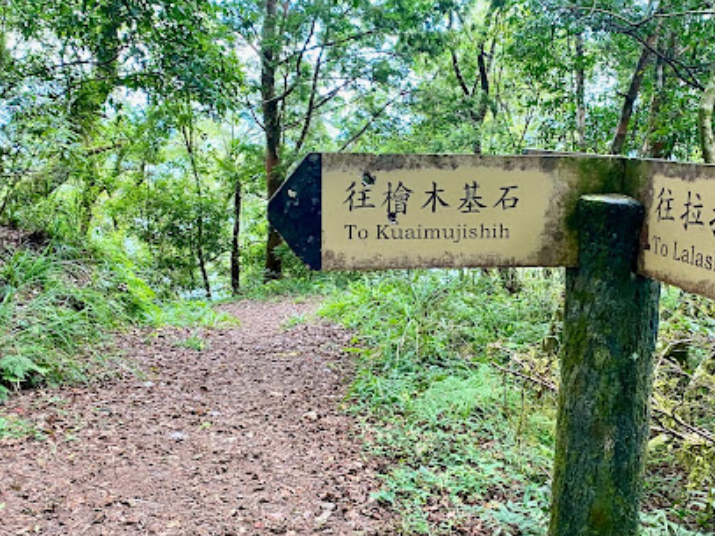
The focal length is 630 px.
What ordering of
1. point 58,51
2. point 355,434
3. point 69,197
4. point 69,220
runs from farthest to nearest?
1. point 69,197
2. point 69,220
3. point 58,51
4. point 355,434

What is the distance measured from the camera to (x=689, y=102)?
4.81 meters

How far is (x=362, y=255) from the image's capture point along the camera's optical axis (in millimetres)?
1716

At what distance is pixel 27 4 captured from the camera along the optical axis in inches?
253

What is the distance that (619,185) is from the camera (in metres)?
1.69

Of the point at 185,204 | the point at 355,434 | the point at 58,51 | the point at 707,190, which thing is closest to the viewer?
the point at 707,190

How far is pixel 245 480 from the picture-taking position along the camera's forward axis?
13.8 feet

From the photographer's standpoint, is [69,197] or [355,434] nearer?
[355,434]

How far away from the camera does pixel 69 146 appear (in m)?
5.95

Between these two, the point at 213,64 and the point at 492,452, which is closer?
the point at 492,452

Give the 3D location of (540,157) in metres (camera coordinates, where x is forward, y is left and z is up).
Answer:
(1.68, -0.50, 0.30)

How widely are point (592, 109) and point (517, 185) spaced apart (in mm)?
5154

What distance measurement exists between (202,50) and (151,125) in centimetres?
529

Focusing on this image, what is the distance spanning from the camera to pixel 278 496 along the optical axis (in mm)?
3981

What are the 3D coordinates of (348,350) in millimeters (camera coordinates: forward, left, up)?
(6500, 74, -837)

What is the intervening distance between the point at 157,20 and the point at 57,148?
154 cm

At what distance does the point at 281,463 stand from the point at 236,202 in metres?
10.6

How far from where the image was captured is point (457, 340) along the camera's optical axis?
626 cm

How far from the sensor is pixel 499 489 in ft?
12.3

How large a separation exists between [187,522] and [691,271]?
3201 millimetres

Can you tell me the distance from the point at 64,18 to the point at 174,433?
412 centimetres

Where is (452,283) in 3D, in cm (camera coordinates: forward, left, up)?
(698, -107, -17)

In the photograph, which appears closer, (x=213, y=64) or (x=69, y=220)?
(x=213, y=64)
